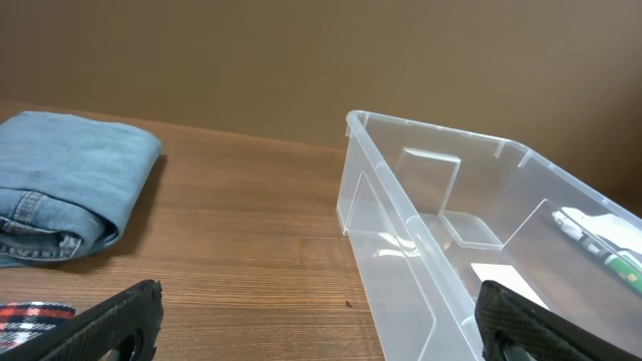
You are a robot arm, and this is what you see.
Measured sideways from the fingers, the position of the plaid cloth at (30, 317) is 0.17 m to the left.
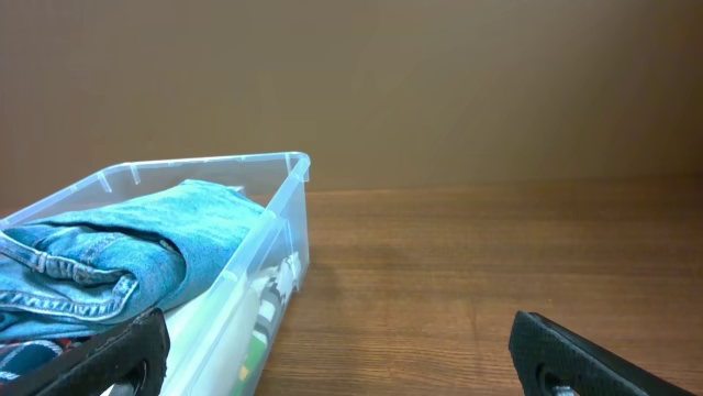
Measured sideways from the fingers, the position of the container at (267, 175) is 0.10 m to the left.
